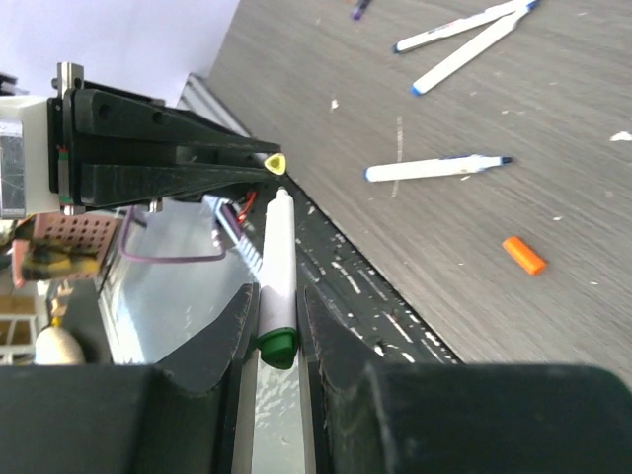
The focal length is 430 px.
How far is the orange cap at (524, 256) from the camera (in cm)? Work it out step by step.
True size ~ 3.2 cm
Opposite edges: (506, 239), (540, 271)
Size in pixels = sqrt((540 - 506)**2 + (271 - 239)**2) = 47 px
Distance from the camera = focal length * true size / size in pixels = 430 * 3.2 / 47 = 29.3 cm
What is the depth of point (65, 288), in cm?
133.0
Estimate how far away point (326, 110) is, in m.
0.490
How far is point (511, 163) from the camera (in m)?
0.325
